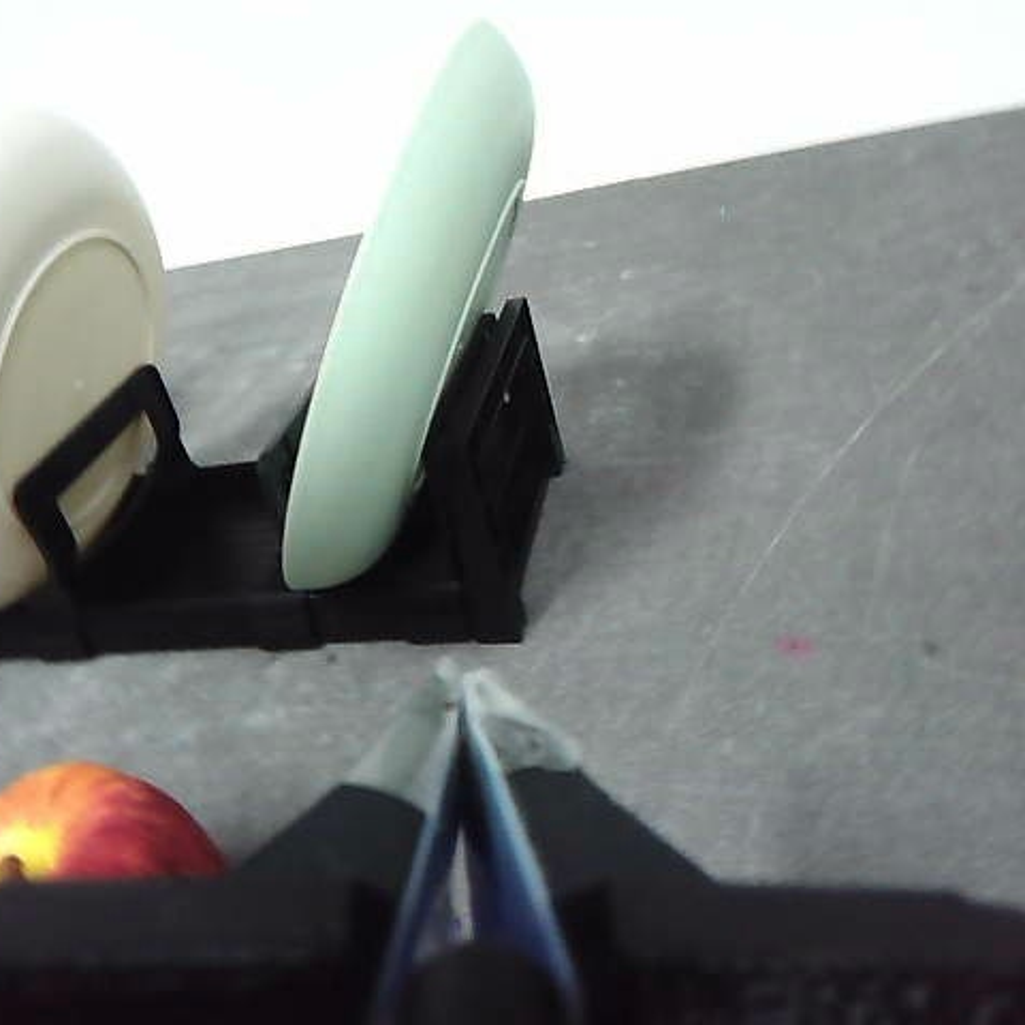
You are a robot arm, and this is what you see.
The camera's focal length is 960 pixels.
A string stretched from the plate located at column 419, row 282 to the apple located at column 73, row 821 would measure 0.15 m.
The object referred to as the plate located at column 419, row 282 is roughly 0.17 m long.
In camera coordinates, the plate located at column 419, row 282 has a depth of 0.25 m.
